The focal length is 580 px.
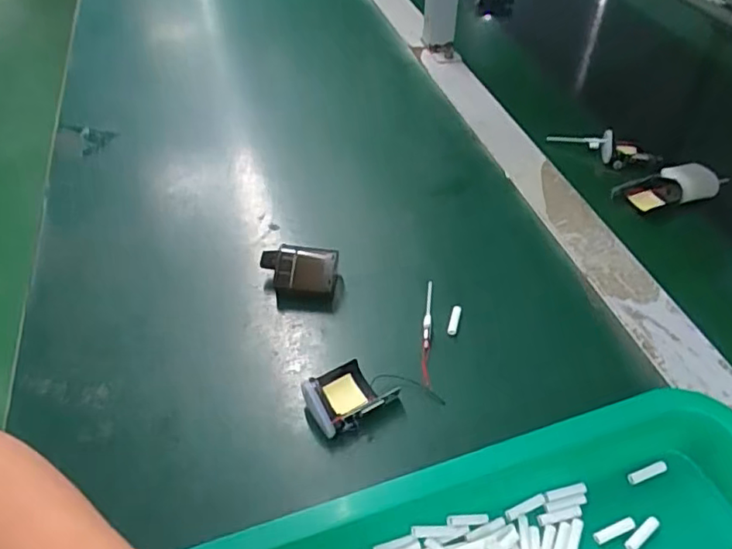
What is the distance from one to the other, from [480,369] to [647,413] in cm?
10.3

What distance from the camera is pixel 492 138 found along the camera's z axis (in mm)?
575

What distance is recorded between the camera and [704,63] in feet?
2.782

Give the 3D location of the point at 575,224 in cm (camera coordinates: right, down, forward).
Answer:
(17.2, -4.1, 47.9)

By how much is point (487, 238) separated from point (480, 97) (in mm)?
220

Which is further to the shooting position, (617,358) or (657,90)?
(657,90)

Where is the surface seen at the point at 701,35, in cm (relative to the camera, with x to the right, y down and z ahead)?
(47.7, -34.0, 83.0)

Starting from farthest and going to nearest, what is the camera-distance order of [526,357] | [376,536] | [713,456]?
[526,357]
[713,456]
[376,536]

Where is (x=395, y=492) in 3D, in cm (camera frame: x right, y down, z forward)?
(1.4, 10.6, 28.4)

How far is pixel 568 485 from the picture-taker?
31.1 centimetres

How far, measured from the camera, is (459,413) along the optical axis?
357mm

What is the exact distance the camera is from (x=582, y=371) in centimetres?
37.9

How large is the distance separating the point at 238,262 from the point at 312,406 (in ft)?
0.483

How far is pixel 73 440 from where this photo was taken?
1.106ft

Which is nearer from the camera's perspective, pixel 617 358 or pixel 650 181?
pixel 617 358

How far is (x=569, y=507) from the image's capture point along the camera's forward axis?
0.304 m

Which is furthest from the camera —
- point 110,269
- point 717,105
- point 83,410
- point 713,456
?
point 717,105

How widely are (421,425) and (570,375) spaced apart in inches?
4.12

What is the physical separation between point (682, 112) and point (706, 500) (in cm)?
76.4

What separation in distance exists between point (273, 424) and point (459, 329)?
0.139m

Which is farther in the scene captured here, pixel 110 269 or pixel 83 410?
pixel 110 269

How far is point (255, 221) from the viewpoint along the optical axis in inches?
18.53

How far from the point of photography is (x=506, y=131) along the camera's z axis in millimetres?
572
